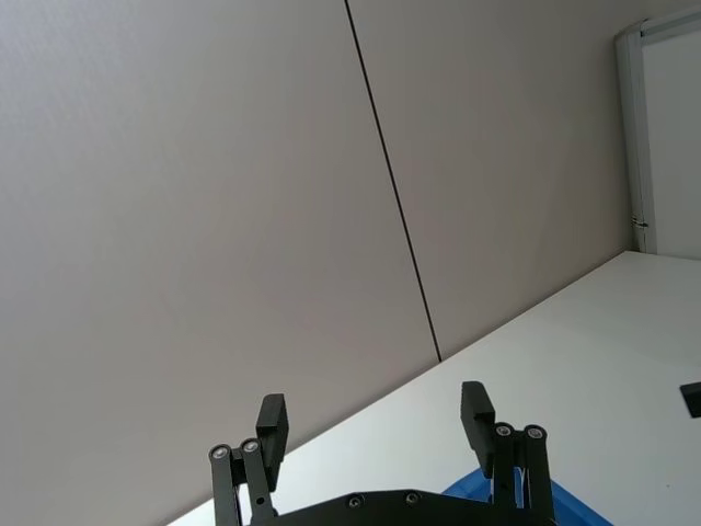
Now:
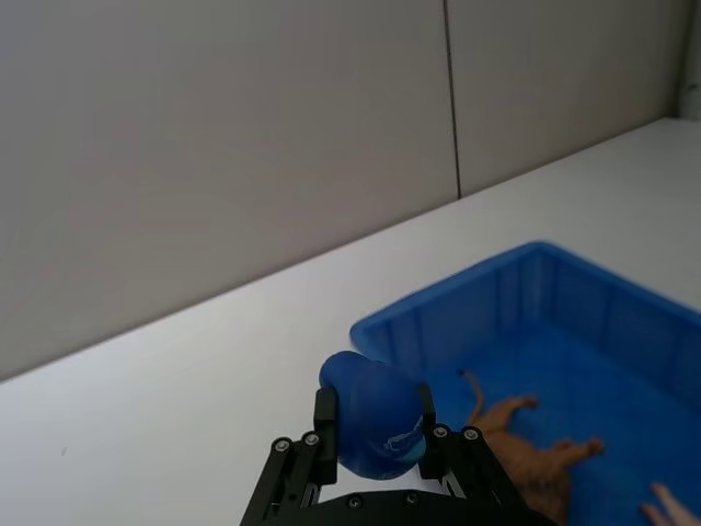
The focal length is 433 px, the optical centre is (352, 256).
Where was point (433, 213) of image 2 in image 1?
[416, 382]
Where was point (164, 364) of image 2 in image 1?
out of view
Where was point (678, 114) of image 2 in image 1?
[638, 247]
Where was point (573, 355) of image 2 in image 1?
out of view
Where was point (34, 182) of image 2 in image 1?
[19, 427]
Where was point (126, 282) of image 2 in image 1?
[110, 506]
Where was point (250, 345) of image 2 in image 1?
out of view
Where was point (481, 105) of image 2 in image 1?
[448, 274]
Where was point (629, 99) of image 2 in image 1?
[589, 240]
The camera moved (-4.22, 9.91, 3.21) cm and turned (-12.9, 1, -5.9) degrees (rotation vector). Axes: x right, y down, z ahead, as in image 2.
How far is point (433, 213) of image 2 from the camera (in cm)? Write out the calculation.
Match in image 1: (416, 382)
Lens distortion: small
Without the rotation = (416, 382) rotated by (12.9, -1, 5.9) degrees = (398, 286)
Disparity in y = 286 - 213 = 73 px
Pixels from centre = 286 - 256 = 30 px
Depth = (focal length * move down - pixels from centre * move ahead) / disparity = (433 * 9.91 - 30 * 3.21) / 73 = (4291.03 - 96.3) / 73 = 4194.73 / 73 = 57.5 cm
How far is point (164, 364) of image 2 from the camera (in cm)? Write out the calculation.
Match in image 1: out of view, so can't triangulate
Depth ≈ 39.7 cm
